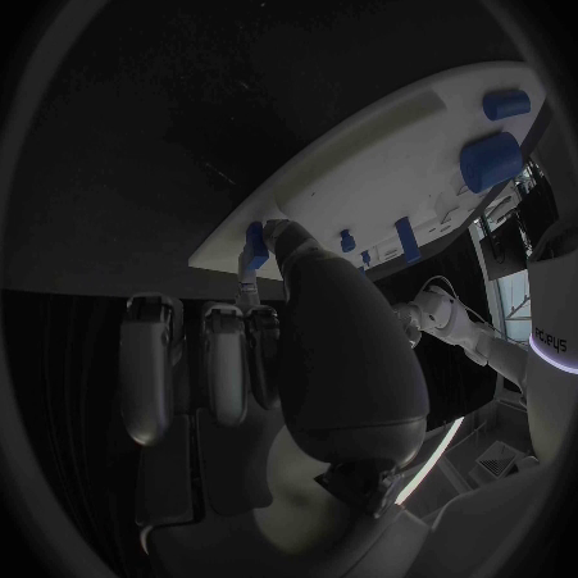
<question>Depth to the point at (255, 154), please. Tell me briefly.</question>
<answer>The camera depth at the point at (255, 154) is 0.085 metres.</answer>
<question>Find the real distance, not the image one, between the point at (196, 135) and the point at (436, 240). Use a full sentence.</question>
<answer>The distance of the point at (196, 135) from the point at (436, 240) is about 0.533 metres.</answer>
<question>Order the point at (277, 131) and the point at (422, 186) by distance to the camera: which is closest? Use a full sentence.</question>
<answer>From the camera's viewpoint, the closer of the point at (277, 131) and the point at (422, 186) is the point at (277, 131).</answer>
<question>What's the distance to the point at (436, 240) from the camera position? Use a full sentence.</question>
<answer>The distance between the lens and the point at (436, 240) is 0.358 metres.</answer>
<question>What's the distance to the point at (160, 269) from the camera position? Use a full sentence.</question>
<answer>From the look of it, the point at (160, 269) is 0.154 metres from the camera.</answer>
